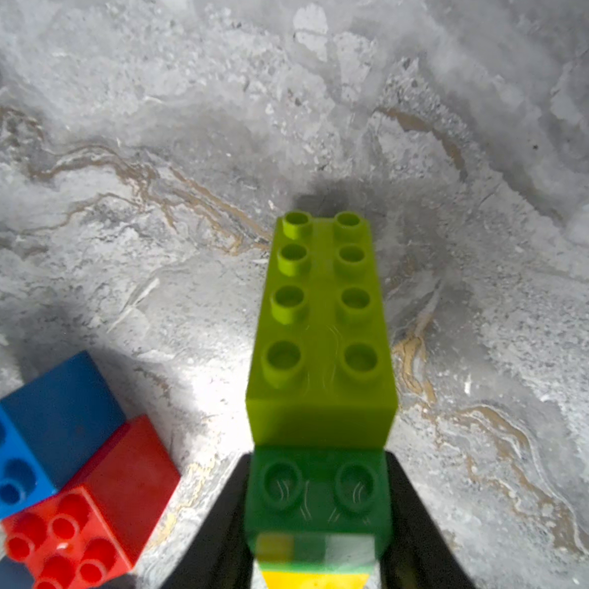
### closest to cam between the lego seen at 5,457 and the green brick seen at 322,400?
green brick

### Edge to edge, how wide is the green brick seen at 322,400? Answer in mm.
30

### What's the biggest dimension of the green brick seen at 322,400? Answer in mm.
63

